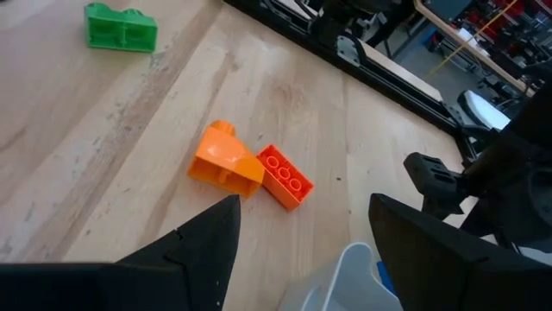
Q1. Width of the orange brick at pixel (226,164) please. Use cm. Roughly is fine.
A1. Best guess: 6 cm.

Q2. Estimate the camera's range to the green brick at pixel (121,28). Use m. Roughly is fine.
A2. 0.28 m.

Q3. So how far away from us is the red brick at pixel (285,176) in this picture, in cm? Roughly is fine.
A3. Estimated at 28 cm.

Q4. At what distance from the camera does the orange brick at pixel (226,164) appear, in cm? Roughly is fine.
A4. The depth is 24 cm.

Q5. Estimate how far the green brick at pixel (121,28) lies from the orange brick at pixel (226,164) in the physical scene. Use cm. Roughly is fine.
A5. Estimated: 18 cm.

